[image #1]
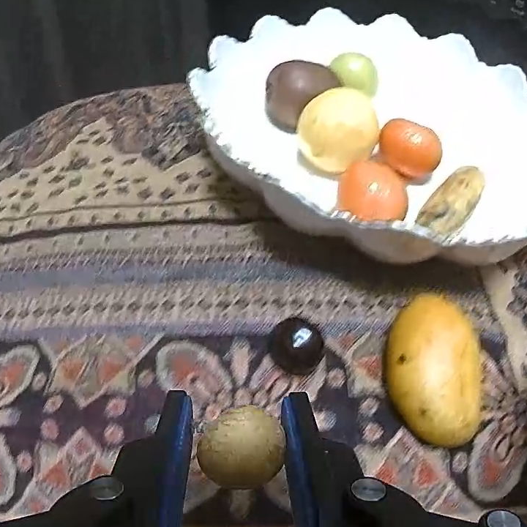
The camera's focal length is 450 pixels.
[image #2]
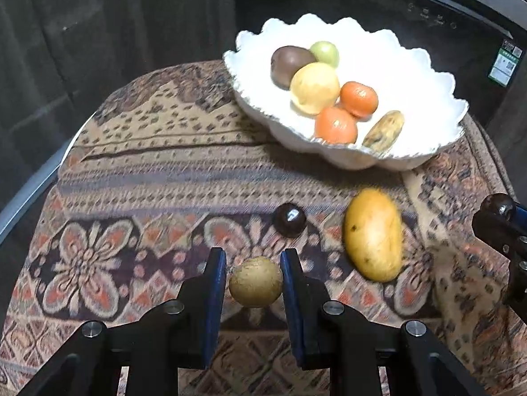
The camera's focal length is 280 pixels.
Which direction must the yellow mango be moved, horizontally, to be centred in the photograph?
Left

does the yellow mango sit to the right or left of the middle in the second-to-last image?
Right

